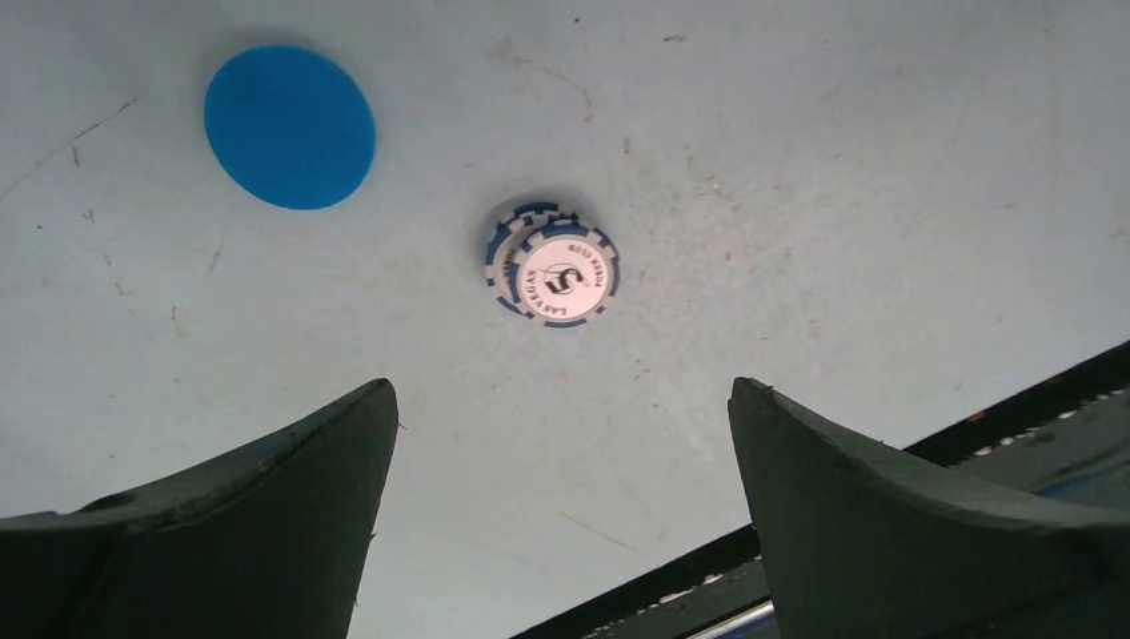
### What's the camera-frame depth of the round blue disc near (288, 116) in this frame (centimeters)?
Estimated at 17.8 cm.

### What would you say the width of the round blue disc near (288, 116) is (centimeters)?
The round blue disc near (288, 116): about 5.0 cm.

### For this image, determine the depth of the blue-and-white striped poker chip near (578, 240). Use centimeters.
I'd estimate 19.9 cm.

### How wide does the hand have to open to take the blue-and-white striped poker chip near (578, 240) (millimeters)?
The blue-and-white striped poker chip near (578, 240): about 39 mm.

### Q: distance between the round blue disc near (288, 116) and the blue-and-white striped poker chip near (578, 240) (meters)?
Roughly 0.100 m.

